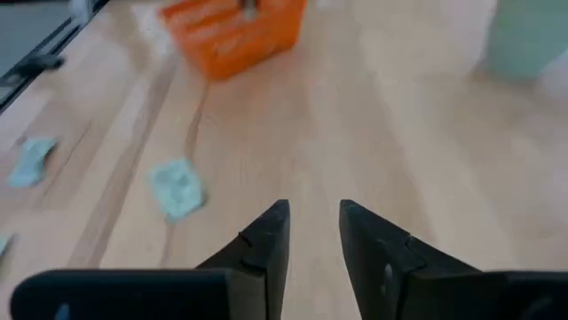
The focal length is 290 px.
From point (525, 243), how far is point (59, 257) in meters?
0.324

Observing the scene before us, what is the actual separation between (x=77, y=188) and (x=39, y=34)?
14.07 inches

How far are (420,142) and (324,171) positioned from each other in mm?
92

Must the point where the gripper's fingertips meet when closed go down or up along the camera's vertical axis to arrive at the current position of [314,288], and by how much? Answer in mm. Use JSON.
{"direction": "down", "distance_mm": 62}

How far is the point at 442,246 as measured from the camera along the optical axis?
0.194 meters

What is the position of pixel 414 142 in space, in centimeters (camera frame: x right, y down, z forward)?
(11.5, -1.7, 25.5)

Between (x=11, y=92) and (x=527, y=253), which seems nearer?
(x=527, y=253)

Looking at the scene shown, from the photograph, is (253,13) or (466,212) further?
(253,13)

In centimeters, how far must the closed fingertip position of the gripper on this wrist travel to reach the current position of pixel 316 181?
12.6

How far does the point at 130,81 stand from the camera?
345 millimetres

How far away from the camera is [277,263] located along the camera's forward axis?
2.79 inches

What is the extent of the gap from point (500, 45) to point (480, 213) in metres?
0.192

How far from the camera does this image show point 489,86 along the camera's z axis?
29.9cm

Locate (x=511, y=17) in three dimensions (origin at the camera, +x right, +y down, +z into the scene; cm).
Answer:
(21.2, -13.5, 26.7)

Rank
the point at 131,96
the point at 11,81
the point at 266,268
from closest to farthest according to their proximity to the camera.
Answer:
the point at 266,268
the point at 131,96
the point at 11,81

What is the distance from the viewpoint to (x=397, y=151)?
0.250m

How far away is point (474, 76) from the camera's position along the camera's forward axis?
0.312 metres

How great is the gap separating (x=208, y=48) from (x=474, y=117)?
270 mm

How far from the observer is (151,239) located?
8.26 inches

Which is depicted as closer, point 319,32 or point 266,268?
point 266,268

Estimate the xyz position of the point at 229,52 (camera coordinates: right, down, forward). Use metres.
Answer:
(-0.061, -0.119, 0.313)

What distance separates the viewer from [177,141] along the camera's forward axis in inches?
10.76

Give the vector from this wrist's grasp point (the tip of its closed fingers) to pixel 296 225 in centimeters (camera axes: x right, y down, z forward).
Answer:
(-0.2, 2.8, 10.2)

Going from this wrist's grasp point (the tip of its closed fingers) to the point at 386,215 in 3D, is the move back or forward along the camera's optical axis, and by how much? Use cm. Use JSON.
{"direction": "forward", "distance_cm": 10.2}

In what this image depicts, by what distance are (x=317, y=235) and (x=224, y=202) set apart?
0.253ft

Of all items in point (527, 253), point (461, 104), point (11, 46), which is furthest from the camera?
point (11, 46)

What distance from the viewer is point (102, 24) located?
1.509 ft
